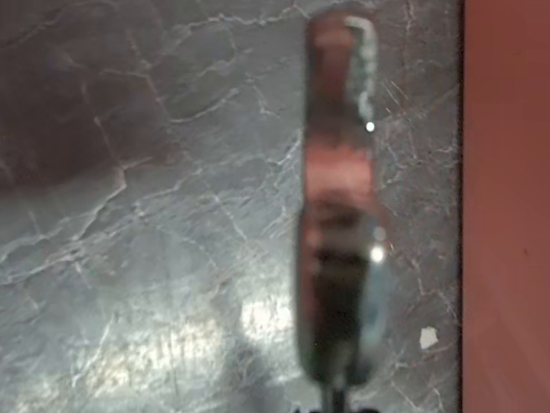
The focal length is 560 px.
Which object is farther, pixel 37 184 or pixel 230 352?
pixel 230 352

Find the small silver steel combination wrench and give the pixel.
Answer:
[341,177]

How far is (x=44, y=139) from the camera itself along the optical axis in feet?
0.441

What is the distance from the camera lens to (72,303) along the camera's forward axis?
148mm

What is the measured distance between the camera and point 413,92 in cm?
15.7

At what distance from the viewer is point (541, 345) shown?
139 mm

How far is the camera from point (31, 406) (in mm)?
152

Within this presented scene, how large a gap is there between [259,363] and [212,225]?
0.042 metres

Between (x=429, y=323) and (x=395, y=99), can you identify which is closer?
(x=395, y=99)

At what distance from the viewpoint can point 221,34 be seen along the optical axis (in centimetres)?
13.8

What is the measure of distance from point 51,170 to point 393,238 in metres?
0.094

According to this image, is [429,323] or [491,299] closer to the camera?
[491,299]

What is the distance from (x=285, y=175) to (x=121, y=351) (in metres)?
0.059

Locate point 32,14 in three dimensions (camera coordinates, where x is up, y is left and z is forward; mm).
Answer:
(40, 53, 125)

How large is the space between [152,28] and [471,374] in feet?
0.447

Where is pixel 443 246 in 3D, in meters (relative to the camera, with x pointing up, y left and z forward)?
(-0.011, -0.053, 0.175)

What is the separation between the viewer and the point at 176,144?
14.3 centimetres

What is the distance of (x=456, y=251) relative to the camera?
0.177 metres
